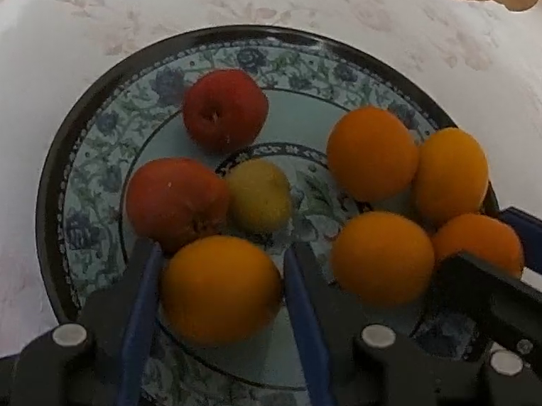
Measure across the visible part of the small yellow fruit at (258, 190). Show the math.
Actual span ≈ 2.4 cm
Edge pixels: (254, 159), (264, 234)
Apparent span = sqrt((264 - 254)^2 + (234 - 159)^2) = 76 px
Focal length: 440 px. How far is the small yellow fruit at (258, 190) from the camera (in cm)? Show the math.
Distance from the camera = focal length * actual span / apparent span = 440 * 2.4 / 76 = 13.9 cm
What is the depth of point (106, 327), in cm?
8.1
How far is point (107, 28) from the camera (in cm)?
21.8
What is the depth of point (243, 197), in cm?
13.7
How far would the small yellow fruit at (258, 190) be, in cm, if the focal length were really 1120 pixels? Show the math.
Distance from the camera = focal length * actual span / apparent span = 1120 * 2.4 / 76 = 35.4 cm
